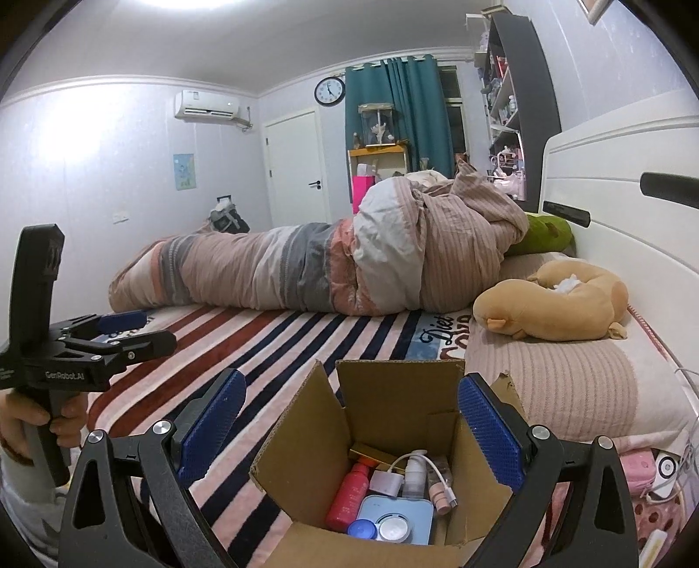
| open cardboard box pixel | (393,420) |
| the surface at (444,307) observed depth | 68 centimeters |
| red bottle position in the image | (350,494) |
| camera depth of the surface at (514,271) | 62 centimeters |
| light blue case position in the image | (419,513) |
